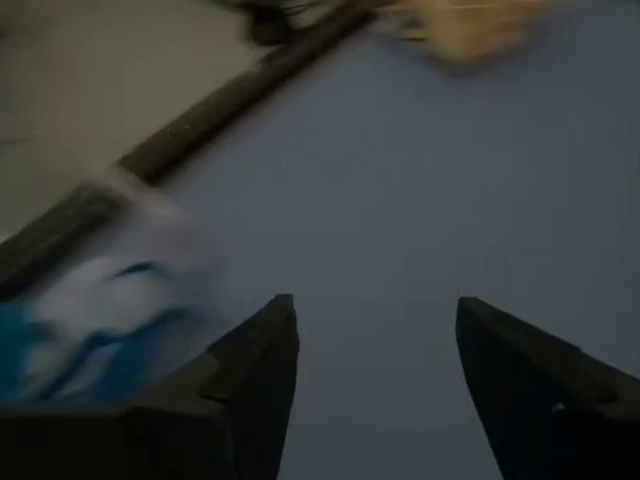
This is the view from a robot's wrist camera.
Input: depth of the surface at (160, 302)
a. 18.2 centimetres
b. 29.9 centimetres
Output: b.
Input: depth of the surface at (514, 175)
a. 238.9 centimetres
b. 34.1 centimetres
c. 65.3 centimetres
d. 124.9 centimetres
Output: b.
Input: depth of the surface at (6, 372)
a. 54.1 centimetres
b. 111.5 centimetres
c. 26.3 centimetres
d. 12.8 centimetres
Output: c.
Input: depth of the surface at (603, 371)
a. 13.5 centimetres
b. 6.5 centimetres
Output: b.
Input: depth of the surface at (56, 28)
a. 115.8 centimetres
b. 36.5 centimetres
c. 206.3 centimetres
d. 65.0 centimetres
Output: c.
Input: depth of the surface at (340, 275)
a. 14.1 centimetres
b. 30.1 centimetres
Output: b.
